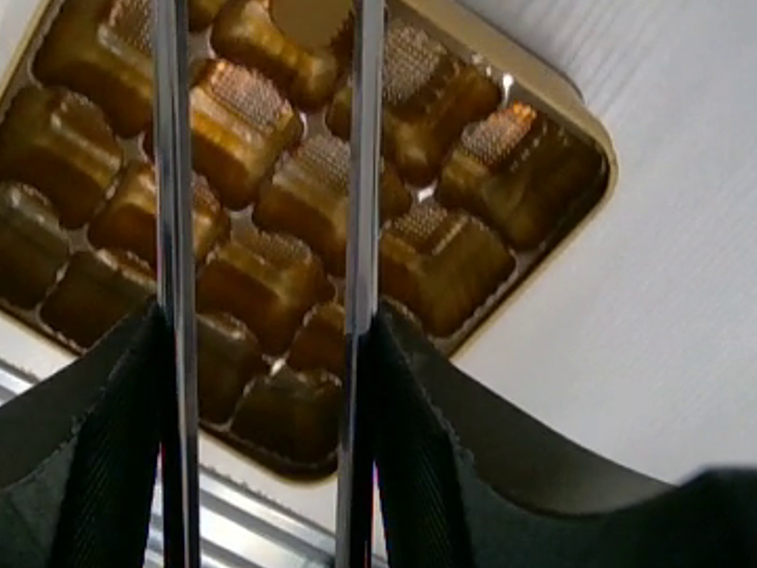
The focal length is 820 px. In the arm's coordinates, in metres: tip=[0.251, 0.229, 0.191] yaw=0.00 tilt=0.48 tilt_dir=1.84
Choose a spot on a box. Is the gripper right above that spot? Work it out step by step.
Box: pixel (563, 162)
Where the gripper would land: (334, 95)
Error right in the picture ≈ 0.079 m
Error up in the picture ≈ -0.018 m
Picture right, in the arm's axes = (cos(yaw), sin(yaw)) = (cos(0.00), sin(0.00)) = (1.000, 0.000)
Picture up, in the arm's axes = (-sin(yaw), cos(yaw)) = (0.000, 1.000)
Move = error right × picture right + error up × picture up = 0.079 × (1.000, 0.000) + (-0.018) × (0.000, 1.000) = (0.079, -0.018) m
Goal = tip + move = (0.251, 0.229) + (0.079, -0.018) = (0.330, 0.211) m
Length of the move = √(0.079² + (-0.018)²) = 0.081 m
Lined up (within 0.02 m)? 0.081 ≥ 0.02, so no
